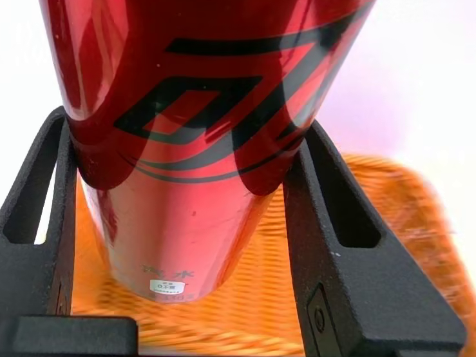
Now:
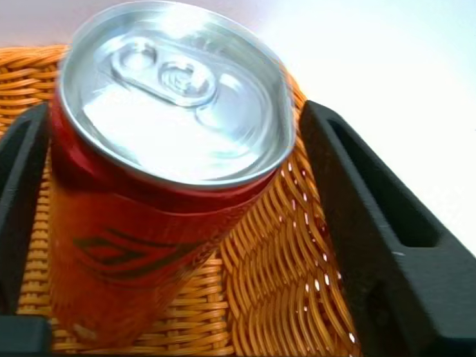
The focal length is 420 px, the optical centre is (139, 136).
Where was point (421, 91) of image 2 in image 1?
out of view
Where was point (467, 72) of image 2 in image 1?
out of view
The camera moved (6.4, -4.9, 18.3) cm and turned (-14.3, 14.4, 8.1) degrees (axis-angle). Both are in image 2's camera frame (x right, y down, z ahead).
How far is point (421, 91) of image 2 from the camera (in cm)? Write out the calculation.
Same point in image 1: out of view, so can't triangulate
Estimated depth: about 27.4 cm
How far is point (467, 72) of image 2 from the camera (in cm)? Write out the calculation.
Same point in image 1: out of view, so can't triangulate
Estimated depth: about 26.3 cm
